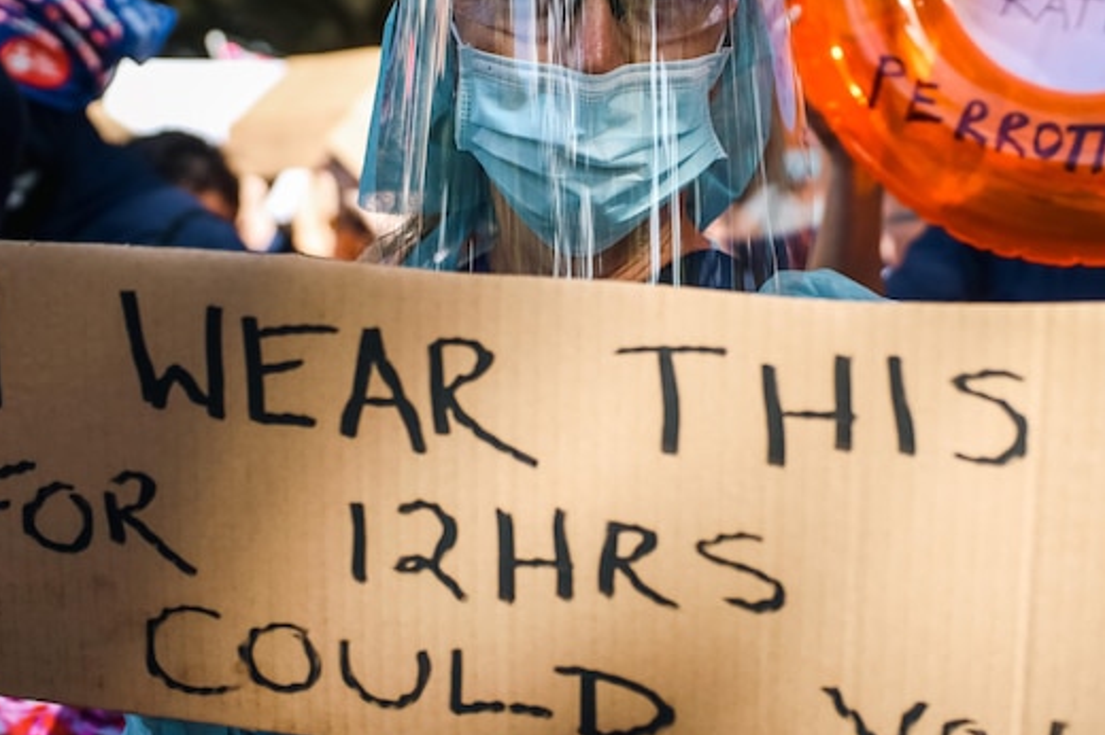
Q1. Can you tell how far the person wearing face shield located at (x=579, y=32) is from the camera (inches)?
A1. 51.5 in

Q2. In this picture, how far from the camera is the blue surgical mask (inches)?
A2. 51.4 in

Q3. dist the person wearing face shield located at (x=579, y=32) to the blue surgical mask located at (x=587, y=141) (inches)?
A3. 2.4 in

